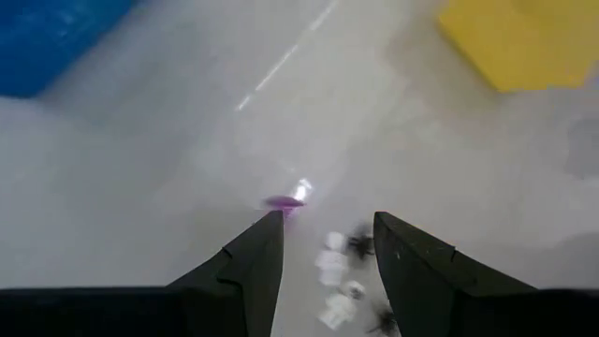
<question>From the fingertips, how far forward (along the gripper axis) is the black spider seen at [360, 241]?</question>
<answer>8.7 centimetres.</answer>
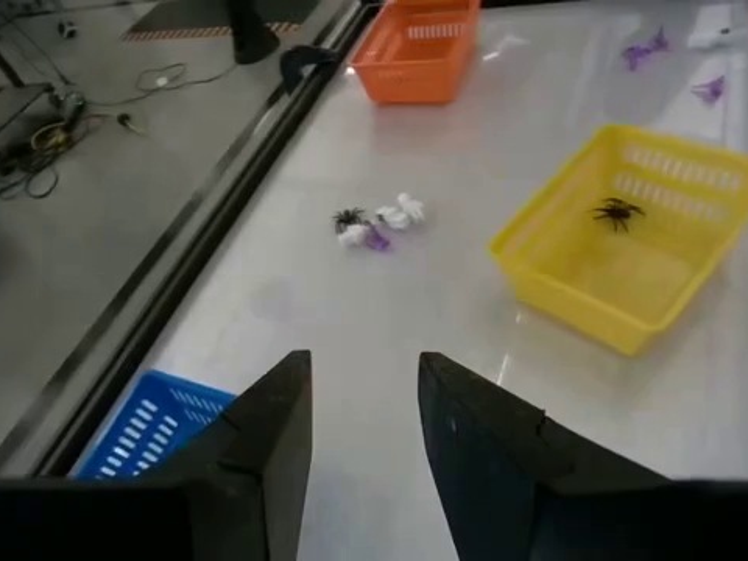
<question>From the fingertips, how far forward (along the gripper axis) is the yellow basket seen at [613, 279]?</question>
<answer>23.6 centimetres.</answer>
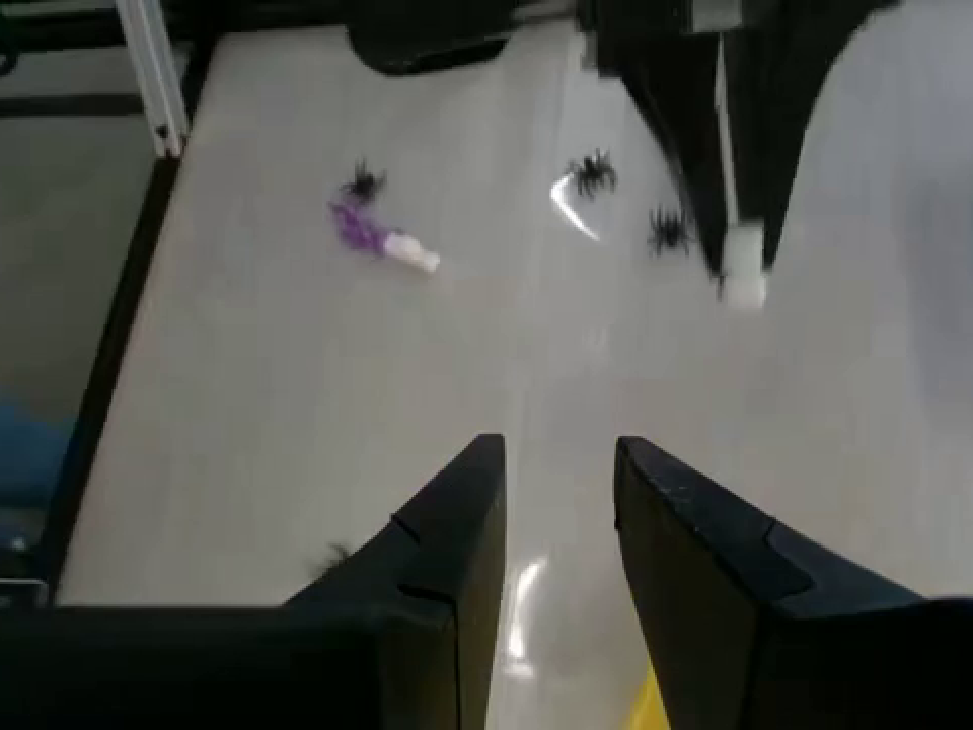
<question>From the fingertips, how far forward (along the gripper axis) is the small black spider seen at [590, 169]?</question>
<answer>32.7 centimetres.</answer>
